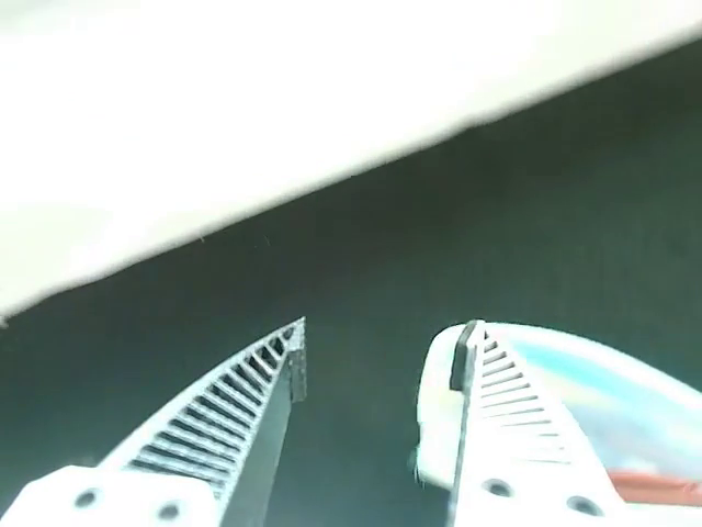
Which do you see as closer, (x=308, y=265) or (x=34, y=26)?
(x=34, y=26)

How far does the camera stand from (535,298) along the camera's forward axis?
1.242 ft

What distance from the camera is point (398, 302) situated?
0.397m

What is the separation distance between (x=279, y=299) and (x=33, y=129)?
0.688 feet

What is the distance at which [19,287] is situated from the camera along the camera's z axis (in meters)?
0.412

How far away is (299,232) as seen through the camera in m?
0.450

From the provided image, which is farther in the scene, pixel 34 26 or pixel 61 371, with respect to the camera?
pixel 61 371

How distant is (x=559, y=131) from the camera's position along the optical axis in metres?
0.457

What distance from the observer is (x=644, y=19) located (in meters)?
0.457

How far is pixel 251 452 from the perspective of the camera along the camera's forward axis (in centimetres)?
9.2

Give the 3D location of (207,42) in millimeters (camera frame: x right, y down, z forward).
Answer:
(-88, -134, 308)

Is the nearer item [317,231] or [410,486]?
[410,486]

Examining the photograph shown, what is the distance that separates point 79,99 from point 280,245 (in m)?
0.195

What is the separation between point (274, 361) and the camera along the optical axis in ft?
0.390

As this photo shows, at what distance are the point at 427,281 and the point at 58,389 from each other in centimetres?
31.7

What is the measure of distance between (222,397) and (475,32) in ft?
1.229

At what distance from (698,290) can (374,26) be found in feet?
0.980

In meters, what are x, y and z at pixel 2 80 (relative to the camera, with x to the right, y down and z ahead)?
(-0.196, -0.100, 0.278)

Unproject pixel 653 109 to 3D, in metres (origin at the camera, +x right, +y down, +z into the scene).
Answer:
(0.274, -0.136, 0.450)

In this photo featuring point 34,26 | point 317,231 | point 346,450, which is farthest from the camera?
point 317,231

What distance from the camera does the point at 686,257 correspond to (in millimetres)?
373

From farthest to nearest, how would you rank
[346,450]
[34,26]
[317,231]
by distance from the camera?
[317,231], [346,450], [34,26]

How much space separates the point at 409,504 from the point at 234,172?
0.278 meters
